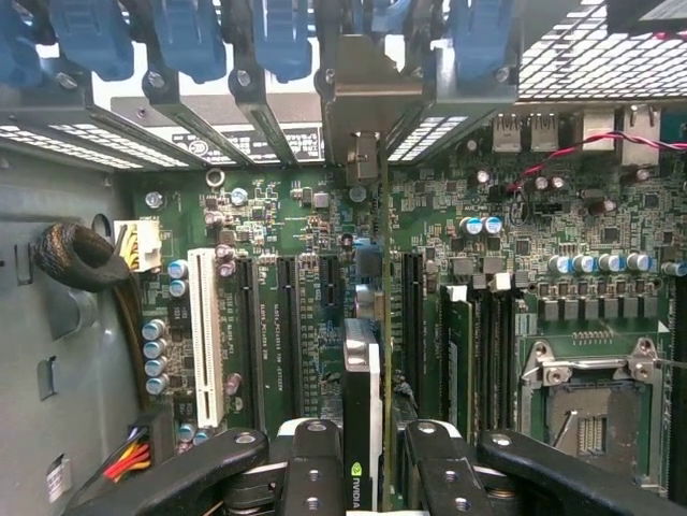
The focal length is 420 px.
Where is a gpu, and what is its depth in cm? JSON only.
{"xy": [362, 418], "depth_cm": 13.5}
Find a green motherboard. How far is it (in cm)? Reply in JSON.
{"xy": [268, 215], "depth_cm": 20.9}
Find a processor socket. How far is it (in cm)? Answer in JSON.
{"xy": [585, 414], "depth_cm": 22.0}
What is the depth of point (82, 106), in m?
0.099
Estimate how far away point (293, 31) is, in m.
0.086
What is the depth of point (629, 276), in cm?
21.6
